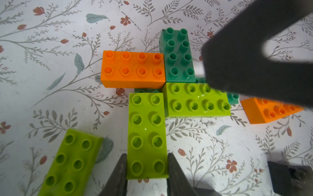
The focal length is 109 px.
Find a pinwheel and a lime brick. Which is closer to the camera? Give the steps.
Pinwheel: pixel (176, 67), depth: about 11.3 cm
Lime brick: pixel (147, 134), depth: about 8.6 cm
Depths: 8.6 < 11.3
Answer: lime brick
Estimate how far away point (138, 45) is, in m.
0.158
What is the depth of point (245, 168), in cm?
12.9
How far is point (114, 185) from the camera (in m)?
0.062
